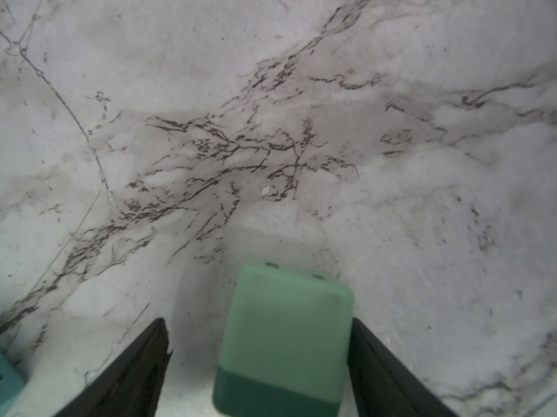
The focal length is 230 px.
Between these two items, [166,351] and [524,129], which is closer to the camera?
[166,351]

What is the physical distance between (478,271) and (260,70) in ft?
0.413

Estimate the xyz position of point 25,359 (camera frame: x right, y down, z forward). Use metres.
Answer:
(-0.114, 0.064, 0.098)

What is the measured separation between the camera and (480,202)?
0.353 ft

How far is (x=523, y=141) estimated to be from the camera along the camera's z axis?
11.0 cm

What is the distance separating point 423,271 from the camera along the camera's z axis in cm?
10.5

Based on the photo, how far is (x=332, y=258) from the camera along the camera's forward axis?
10.5cm

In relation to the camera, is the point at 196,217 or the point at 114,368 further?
the point at 196,217

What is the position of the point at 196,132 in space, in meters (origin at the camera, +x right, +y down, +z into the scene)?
(-0.039, -0.034, 0.107)

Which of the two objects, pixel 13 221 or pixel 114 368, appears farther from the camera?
pixel 13 221

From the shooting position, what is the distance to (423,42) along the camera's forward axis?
0.112 meters

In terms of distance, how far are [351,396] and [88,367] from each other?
0.373ft

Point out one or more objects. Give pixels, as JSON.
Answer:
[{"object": "green plug", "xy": [281, 335]}]

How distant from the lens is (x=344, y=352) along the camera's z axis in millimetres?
82

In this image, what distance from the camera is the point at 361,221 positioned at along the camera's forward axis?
10.6 cm

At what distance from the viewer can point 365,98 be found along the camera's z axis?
0.359 ft

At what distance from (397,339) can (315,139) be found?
0.087m

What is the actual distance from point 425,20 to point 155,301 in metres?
0.173
